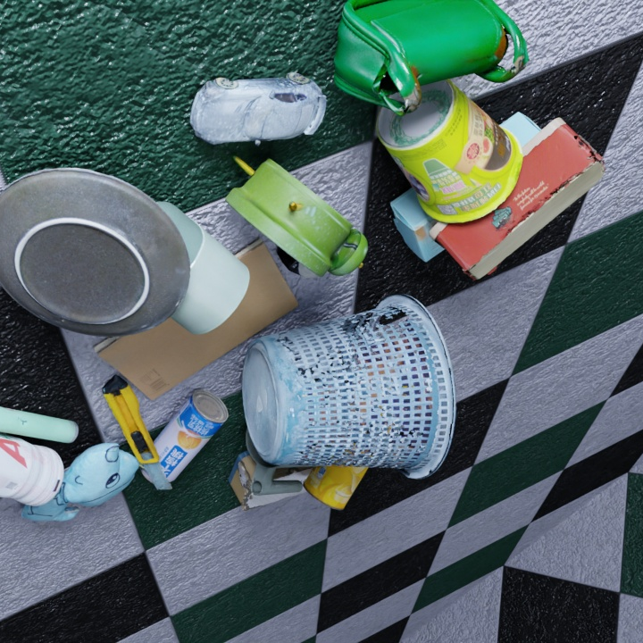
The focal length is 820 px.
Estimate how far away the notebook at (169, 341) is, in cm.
91.5
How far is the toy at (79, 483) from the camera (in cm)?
102.2
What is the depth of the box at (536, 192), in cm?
83.9
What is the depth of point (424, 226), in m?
0.882
